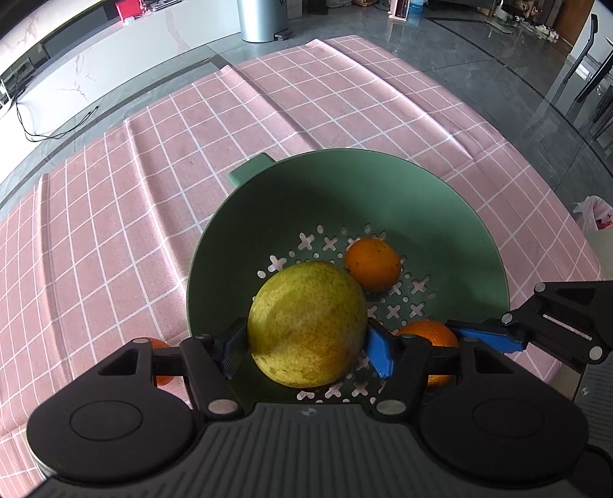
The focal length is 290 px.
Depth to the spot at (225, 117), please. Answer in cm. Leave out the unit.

30.9

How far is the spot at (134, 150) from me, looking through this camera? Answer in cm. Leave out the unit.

29.0

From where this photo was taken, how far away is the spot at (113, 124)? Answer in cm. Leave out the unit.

89.1

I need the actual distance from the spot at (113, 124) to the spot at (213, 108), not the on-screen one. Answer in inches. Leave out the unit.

38.0

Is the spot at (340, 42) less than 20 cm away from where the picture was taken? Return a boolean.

false

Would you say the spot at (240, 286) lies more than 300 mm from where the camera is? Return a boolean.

false

